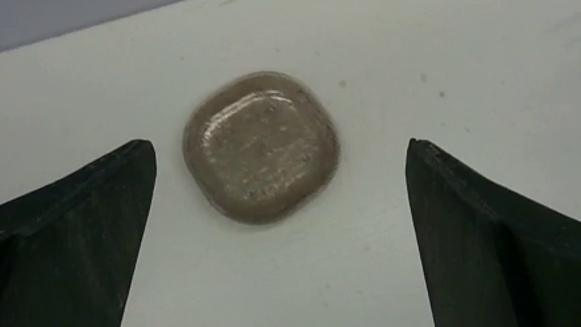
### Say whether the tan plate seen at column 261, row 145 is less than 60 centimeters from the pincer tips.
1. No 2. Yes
2

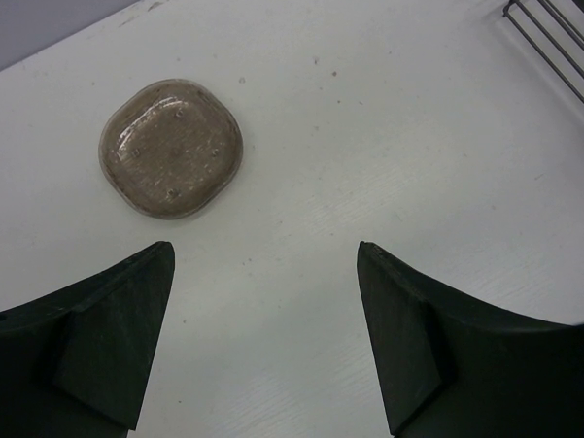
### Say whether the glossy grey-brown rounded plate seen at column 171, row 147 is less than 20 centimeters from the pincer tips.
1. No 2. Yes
1

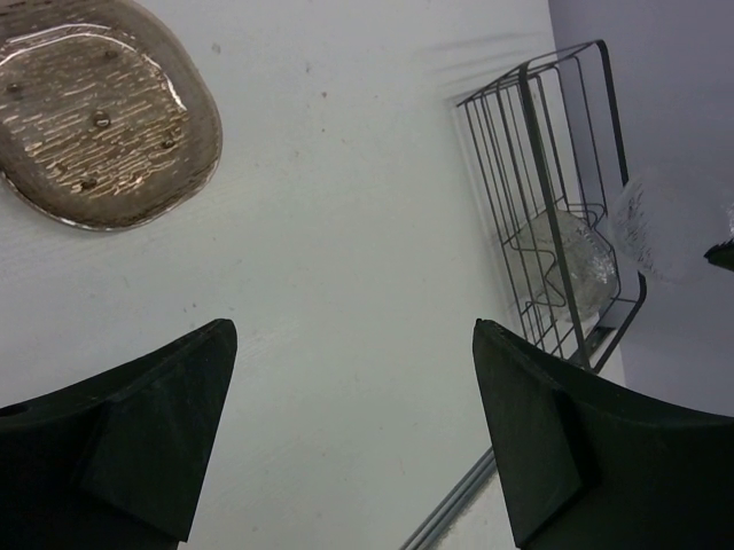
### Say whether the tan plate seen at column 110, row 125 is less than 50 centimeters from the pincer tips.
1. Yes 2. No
1

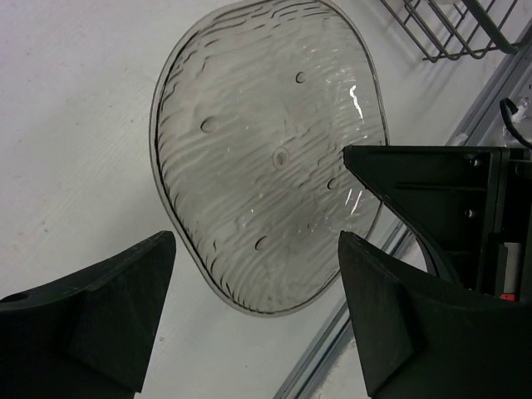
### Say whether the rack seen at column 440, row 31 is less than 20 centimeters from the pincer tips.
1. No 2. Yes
1

